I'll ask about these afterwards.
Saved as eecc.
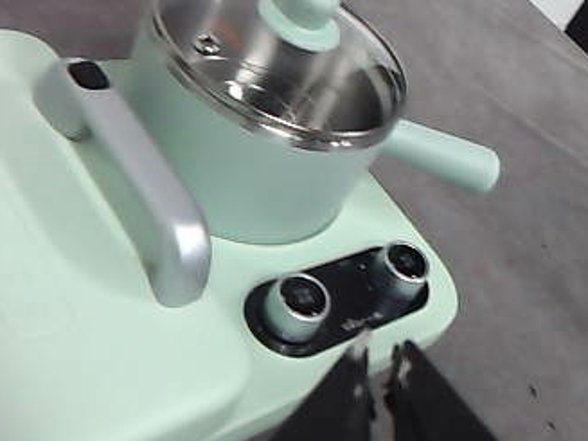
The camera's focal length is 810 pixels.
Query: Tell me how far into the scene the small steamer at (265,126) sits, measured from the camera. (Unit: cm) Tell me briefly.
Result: Somewhere near 41.4cm.
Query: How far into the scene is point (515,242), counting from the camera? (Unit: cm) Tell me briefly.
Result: Its depth is about 68.2cm.
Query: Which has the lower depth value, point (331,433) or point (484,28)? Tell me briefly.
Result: Point (331,433), it seems.
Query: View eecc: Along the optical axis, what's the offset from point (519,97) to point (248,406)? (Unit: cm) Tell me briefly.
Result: I'd say -45.8cm.
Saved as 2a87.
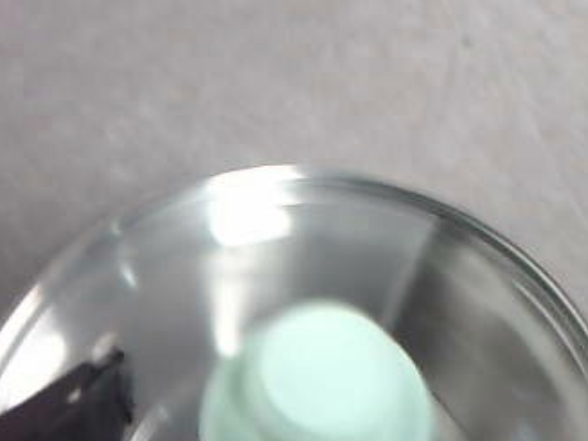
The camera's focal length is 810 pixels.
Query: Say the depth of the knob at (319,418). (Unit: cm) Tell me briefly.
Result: Roughly 15.6cm.
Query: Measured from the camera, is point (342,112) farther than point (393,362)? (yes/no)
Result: Yes.
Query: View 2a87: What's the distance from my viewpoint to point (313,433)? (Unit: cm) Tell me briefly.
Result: About 15.6cm.
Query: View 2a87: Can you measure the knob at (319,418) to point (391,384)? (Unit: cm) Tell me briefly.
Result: Close to 1.9cm.
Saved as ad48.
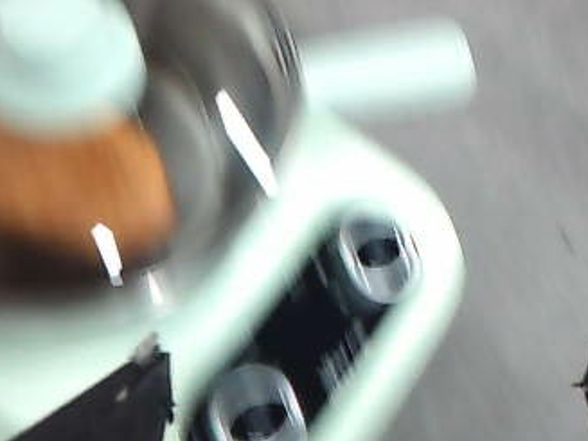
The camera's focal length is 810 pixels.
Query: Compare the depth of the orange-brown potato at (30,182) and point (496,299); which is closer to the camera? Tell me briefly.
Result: The closer one is the orange-brown potato at (30,182).
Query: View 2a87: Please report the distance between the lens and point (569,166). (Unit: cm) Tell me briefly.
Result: Roughly 43.2cm from the viewpoint.
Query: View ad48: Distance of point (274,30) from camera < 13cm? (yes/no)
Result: No.
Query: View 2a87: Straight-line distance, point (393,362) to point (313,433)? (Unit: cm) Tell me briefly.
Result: Estimated: 2.4cm.
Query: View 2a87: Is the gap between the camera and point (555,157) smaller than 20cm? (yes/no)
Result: No.
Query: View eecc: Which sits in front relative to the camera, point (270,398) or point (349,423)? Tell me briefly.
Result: Should be point (349,423).
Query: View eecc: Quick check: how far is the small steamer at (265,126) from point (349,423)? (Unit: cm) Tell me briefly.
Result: Roughly 32.6cm.
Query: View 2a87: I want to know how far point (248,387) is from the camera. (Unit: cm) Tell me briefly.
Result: 16.0cm, roughly.
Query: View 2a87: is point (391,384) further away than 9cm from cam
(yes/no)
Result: Yes.
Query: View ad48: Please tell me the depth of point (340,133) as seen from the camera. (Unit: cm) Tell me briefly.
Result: Close to 37.6cm.
